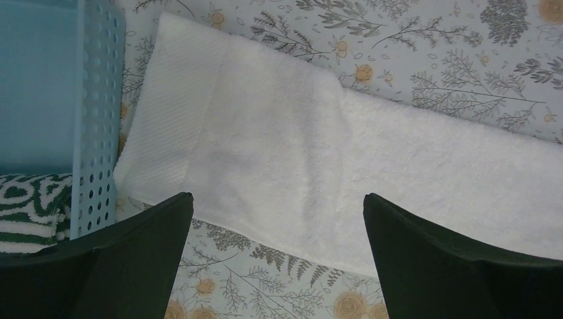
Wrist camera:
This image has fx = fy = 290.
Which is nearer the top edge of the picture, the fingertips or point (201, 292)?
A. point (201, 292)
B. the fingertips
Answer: B
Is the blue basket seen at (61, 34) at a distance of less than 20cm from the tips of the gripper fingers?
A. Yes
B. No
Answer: B
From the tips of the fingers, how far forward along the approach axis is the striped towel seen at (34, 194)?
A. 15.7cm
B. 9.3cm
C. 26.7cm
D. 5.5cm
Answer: D
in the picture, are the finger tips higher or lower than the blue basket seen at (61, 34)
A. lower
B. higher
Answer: A
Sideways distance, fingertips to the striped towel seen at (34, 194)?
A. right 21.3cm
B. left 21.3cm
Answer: B
